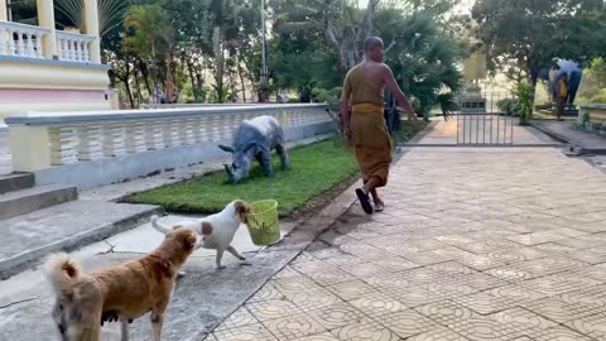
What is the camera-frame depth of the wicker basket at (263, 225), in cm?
408.2
